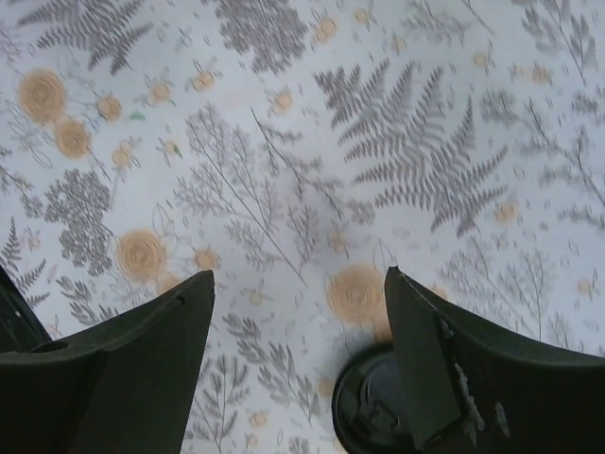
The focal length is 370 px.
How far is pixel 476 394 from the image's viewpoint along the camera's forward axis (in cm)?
7.3

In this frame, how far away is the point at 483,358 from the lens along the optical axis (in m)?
0.070

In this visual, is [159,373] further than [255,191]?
No

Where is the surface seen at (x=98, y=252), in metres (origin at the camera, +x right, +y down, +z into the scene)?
(-0.164, 0.017, 0.297)

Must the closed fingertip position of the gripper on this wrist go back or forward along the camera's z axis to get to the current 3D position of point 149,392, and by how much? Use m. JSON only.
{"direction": "back", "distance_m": 0.060}

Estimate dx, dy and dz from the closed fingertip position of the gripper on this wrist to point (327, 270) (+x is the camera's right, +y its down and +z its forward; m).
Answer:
(0.020, 0.011, 0.131)

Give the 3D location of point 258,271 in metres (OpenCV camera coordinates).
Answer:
(-0.034, 0.031, 0.286)

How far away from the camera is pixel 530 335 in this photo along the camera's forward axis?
269mm

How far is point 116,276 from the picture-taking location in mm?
297

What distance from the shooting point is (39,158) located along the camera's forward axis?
294 mm

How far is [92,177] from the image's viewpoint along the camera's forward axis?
11.47 inches

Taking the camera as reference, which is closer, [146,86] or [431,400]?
[431,400]

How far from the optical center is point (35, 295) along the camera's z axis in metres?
0.306

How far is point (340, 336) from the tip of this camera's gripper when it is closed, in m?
0.151

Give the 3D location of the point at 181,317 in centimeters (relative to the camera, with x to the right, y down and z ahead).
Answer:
(-3.6, 2.6, 11.2)

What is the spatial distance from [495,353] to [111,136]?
302mm

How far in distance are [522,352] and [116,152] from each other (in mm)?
299

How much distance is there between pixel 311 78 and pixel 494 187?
0.503ft

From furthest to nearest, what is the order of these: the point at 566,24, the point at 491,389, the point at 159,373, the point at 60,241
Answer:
the point at 60,241
the point at 566,24
the point at 159,373
the point at 491,389

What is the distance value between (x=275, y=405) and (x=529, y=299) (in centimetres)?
20.9

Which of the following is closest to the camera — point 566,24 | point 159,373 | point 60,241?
point 159,373

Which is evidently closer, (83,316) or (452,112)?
(452,112)

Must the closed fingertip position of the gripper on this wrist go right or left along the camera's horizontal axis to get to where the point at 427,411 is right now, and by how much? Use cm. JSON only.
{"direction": "right", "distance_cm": 3.6}

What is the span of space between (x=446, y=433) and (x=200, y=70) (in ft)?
0.901

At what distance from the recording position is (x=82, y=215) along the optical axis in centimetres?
29.5

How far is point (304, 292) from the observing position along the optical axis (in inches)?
11.17

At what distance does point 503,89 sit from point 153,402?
280 mm
